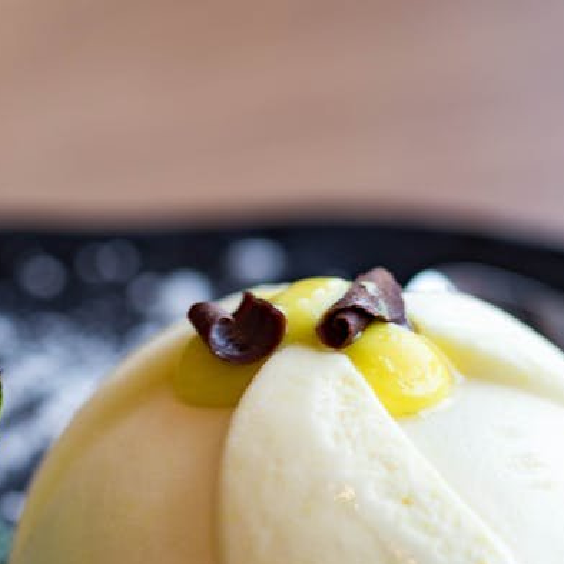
est. length of the lemon curd topping - 1in.
range to the lemon curd topping - 11in.
